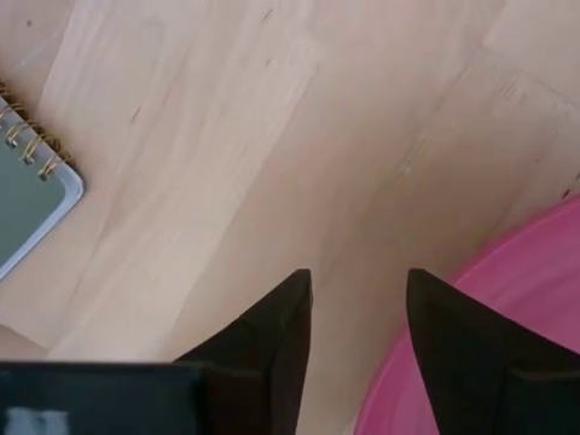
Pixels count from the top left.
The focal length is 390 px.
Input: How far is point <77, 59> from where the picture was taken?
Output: Roughly 6.7 inches.
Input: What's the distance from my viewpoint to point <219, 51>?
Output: Roughly 6.3 inches.
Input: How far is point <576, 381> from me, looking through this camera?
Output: Roughly 1.6 inches.
